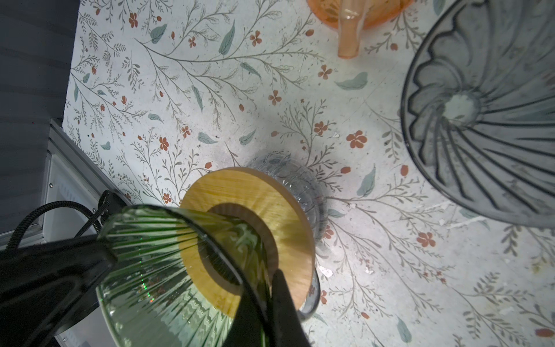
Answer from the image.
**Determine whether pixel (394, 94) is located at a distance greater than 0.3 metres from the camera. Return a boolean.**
False

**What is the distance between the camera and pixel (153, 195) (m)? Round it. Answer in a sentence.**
Measured from the camera, pixel (153, 195) is 0.31 metres away.

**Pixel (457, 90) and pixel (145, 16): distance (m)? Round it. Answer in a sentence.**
Taking depth into account, pixel (457, 90) and pixel (145, 16) are 0.36 metres apart.

